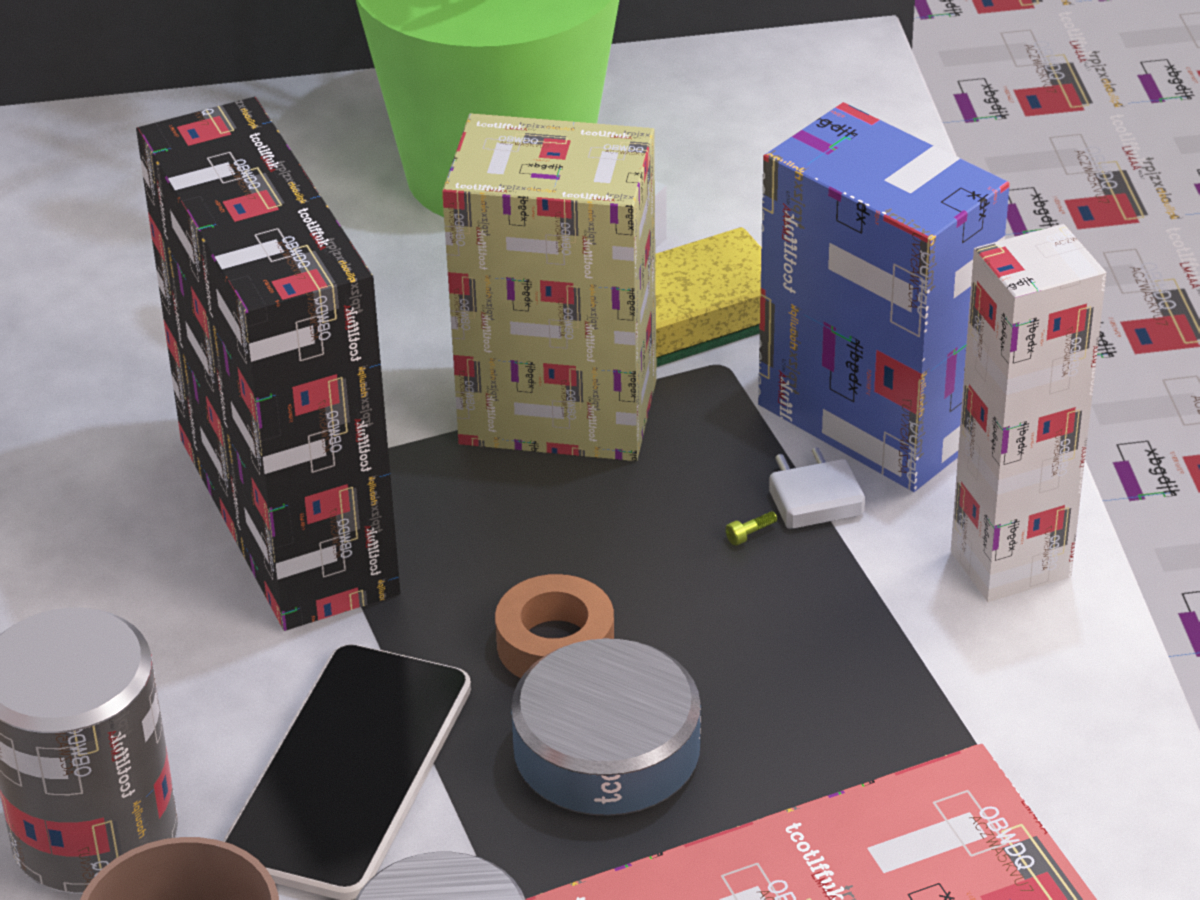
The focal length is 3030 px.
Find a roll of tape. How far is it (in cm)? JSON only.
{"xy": [549, 606], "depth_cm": 144.2}
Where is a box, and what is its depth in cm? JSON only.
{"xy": [273, 359], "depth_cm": 134.1}
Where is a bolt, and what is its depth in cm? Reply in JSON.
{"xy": [751, 526], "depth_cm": 148.5}
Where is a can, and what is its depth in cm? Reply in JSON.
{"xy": [80, 745], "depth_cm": 126.1}
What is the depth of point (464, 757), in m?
1.38
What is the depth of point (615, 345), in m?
1.49
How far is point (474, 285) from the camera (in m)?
1.48
